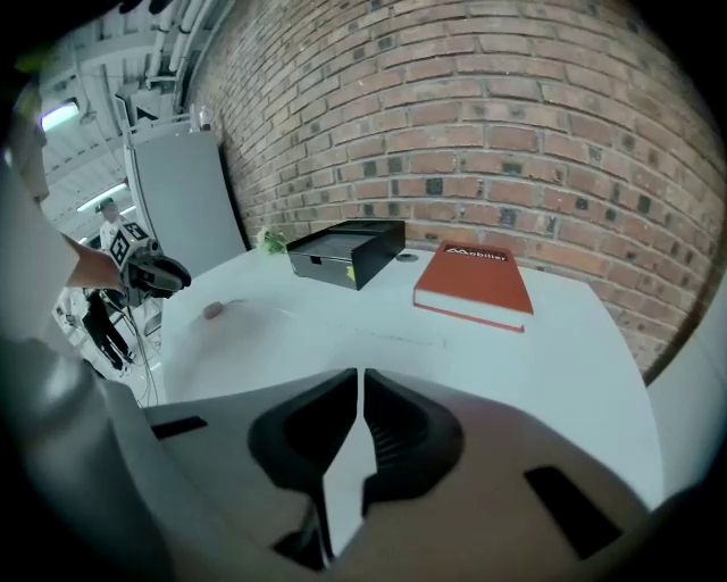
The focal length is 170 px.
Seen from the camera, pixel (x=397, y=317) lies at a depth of 25.2 cm.
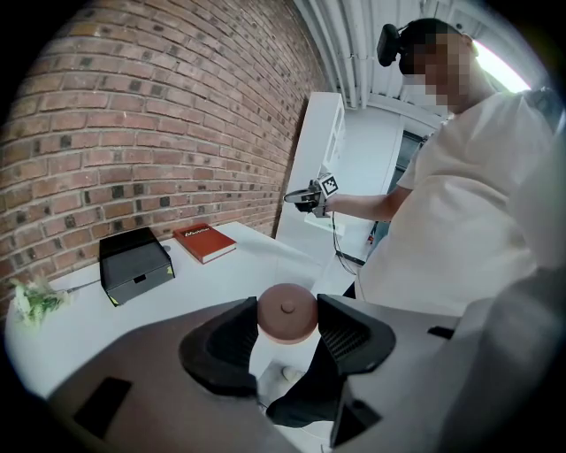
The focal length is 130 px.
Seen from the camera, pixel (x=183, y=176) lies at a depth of 46.2 cm.
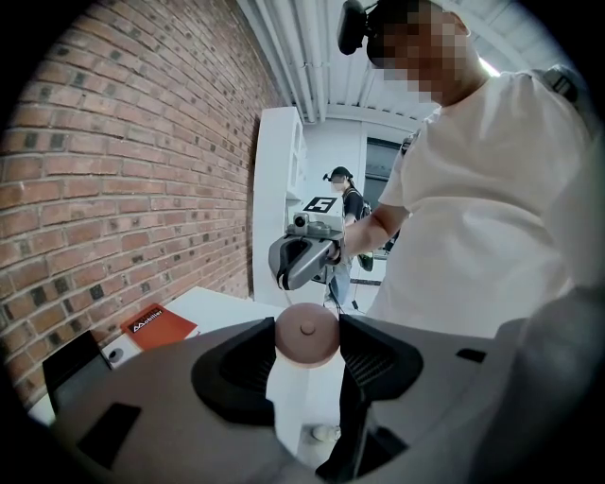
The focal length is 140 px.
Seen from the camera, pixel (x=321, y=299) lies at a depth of 110.8 cm.
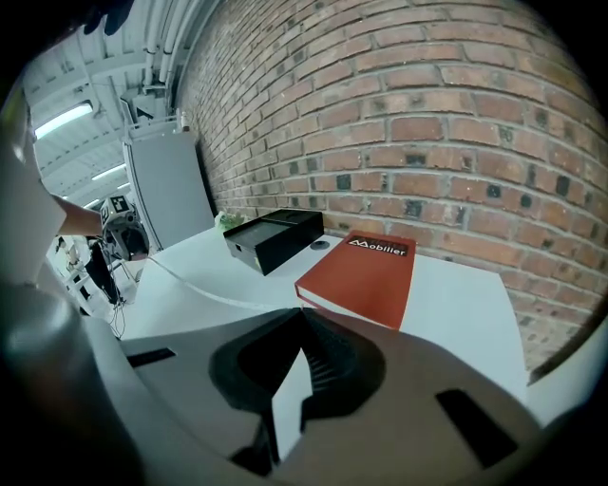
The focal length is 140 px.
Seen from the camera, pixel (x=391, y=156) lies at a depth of 26.0 cm.
